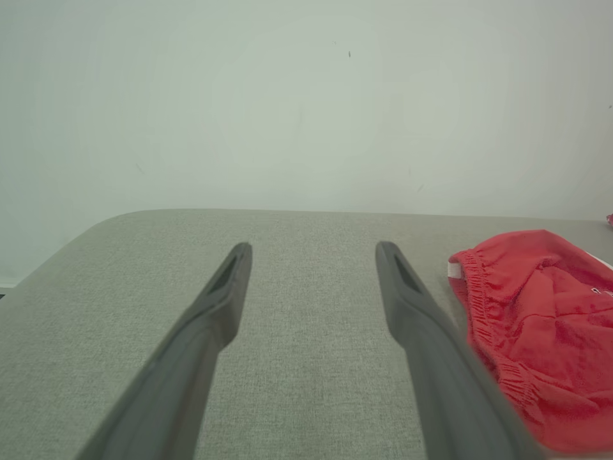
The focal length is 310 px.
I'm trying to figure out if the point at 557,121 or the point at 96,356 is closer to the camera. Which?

The point at 96,356

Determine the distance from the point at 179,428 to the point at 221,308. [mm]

29 mm

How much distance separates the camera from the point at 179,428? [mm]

57 mm

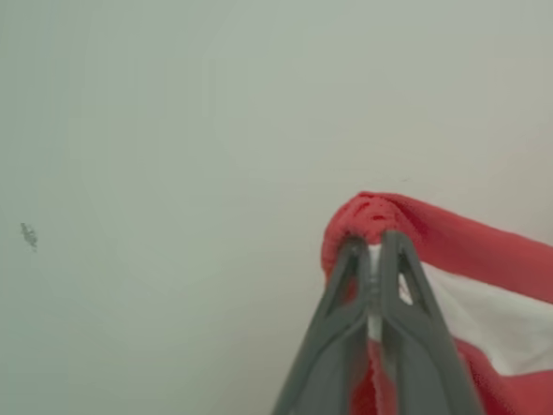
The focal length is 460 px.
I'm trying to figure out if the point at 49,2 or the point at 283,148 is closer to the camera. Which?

The point at 49,2

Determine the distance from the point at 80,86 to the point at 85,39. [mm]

17 mm

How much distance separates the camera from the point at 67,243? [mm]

195 mm

